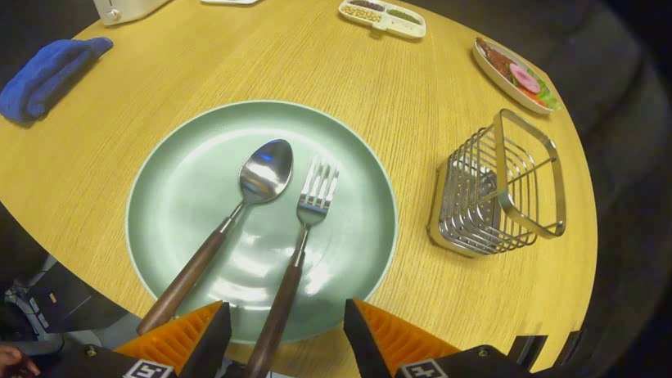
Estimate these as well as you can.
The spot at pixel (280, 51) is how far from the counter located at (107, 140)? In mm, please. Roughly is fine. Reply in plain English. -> In the real scene, the counter located at (107, 140) and the spot at pixel (280, 51) are separated by 250 millimetres, point to point.
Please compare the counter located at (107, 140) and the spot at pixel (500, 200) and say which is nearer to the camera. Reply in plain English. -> Of the counter located at (107, 140) and the spot at pixel (500, 200), the one in front from the camera's view is the spot at pixel (500, 200).
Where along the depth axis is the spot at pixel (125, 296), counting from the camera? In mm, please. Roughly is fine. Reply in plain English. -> The distance between the camera and the spot at pixel (125, 296) comes out to 152 millimetres.
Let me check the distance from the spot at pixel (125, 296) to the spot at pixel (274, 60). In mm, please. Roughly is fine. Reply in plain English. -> The vector from the spot at pixel (125, 296) to the spot at pixel (274, 60) has a length of 340 millimetres.
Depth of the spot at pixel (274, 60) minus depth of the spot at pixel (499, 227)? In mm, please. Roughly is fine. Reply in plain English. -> The distance from the camera to the spot at pixel (274, 60) exceeds that to the spot at pixel (499, 227) by 64 millimetres.
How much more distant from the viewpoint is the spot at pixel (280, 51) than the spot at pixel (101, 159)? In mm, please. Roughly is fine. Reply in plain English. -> The distance from the camera to the spot at pixel (280, 51) exceeds that to the spot at pixel (101, 159) by 108 millimetres.
